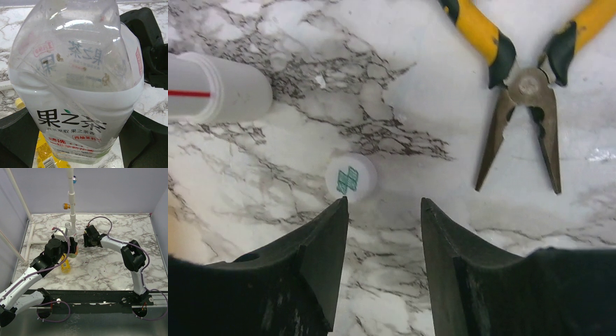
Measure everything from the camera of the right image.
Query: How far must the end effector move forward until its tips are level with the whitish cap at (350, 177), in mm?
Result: About 21mm.
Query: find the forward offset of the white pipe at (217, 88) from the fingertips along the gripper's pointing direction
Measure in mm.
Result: 30mm or so.
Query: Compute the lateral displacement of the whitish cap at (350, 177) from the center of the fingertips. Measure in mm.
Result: 20mm left, more or less.
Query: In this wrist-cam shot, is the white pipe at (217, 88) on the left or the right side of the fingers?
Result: Left, I think.
